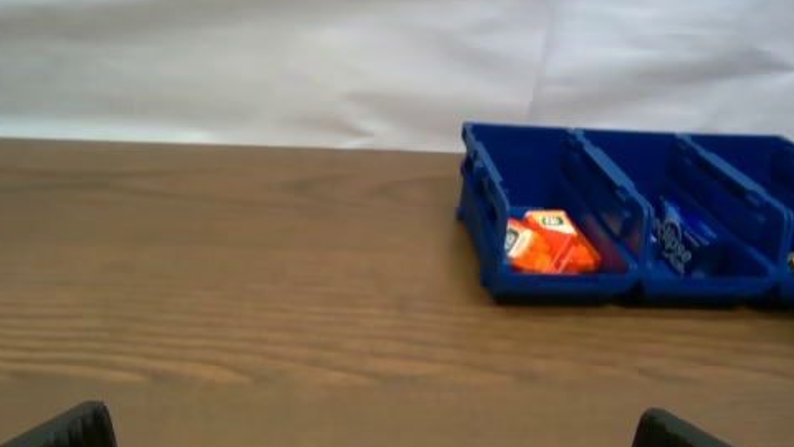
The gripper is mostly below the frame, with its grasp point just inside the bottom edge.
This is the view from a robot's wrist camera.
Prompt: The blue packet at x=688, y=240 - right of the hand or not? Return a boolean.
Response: true

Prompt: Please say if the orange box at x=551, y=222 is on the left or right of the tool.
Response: right

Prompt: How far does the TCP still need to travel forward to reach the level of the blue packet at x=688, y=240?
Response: 11.9 in

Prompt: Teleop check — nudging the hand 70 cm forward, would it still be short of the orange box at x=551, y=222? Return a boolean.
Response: false

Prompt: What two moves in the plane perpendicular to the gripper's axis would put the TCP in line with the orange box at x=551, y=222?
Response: right by 4.8 in, down by 3.7 in

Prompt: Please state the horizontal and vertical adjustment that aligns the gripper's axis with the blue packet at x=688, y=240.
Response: right by 8.9 in, down by 4.1 in

